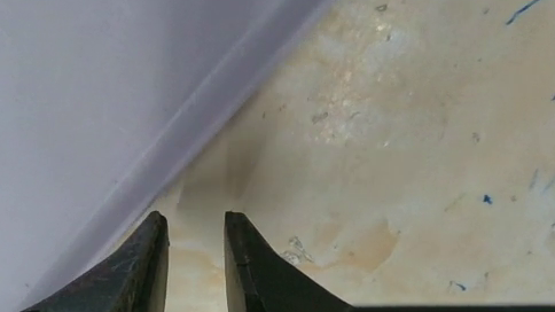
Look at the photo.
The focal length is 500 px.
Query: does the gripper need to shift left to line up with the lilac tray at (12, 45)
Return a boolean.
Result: true
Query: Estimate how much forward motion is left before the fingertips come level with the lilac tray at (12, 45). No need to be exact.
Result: 3 centimetres
